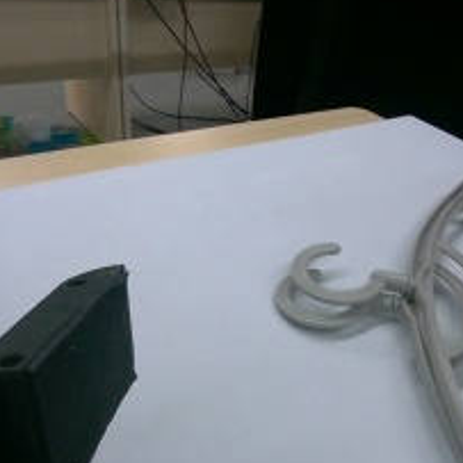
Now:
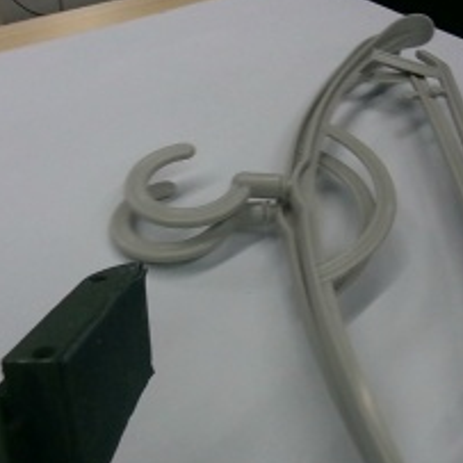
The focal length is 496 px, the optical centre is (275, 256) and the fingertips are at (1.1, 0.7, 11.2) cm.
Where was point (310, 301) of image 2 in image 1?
[431, 368]
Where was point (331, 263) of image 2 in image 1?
[446, 345]
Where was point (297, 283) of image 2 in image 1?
[419, 356]
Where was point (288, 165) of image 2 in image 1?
[410, 269]
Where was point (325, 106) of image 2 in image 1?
[439, 226]
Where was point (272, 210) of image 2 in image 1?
[399, 301]
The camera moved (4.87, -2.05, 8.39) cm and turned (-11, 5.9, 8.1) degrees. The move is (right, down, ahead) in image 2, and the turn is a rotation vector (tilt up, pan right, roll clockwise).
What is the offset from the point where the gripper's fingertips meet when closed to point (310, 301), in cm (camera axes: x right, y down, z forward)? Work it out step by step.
In image 1: (431, 368)
Lens distortion: small
Without the rotation = (431, 368) rotated by (11, -5.9, -8.1) degrees = (381, 251)
Parallax in x = 381 - 310 = 71 px
Pixels from centre = 381 - 275 = 106 px
Depth = (focal length * move right - pixels from centre * move ahead) / parallax = (496 * 4.87 - 106 * 8.39) / 71 = (2415.52 - 889.34) / 71 = 1526.18 / 71 = 21.5 cm
Right of the camera = (x - centre x) * depth / focal length = (310 - 275) * 21.5 / 496 = 1.5 cm
Down from the camera = (y - centre y) * depth / focal length = (301 - 256) * 21.5 / 496 = 2.0 cm
From the fingertips = (right, down, depth) - fingertips = (1.5, 2.0, 21.5) - (1.1, 0.7, 11.2) = (0.4, 1.3, 10.3) cm
Would closing now pinch that exact spot? no
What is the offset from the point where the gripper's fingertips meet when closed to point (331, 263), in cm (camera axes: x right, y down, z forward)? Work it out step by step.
In image 1: (446, 345)
Lens distortion: small
Without the rotation = (446, 345) rotated by (11, -5.9, -8.1) degrees = (393, 228)
Parallax in x = 393 - 331 = 62 px
Pixels from centre = 393 - 275 = 118 px
Depth = (focal length * move right - pixels from centre * move ahead) / parallax = (496 * 4.87 - 118 * 8.39) / 62 = (2415.52 - 990.02) / 62 = 1425.5 / 62 = 23.0 cm
Right of the camera = (x - centre x) * depth / focal length = (331 - 275) * 23.0 / 496 = 2.6 cm
Down from the camera = (y - centre y) * depth / focal length = (263 - 256) * 23.0 / 496 = 0.3 cm
From the fingertips = (right, down, depth) - fingertips = (2.6, 0.3, 23.0) - (1.1, 0.7, 11.2) = (1.5, -0.4, 11.8) cm
Would closing now pinch that exact spot? no
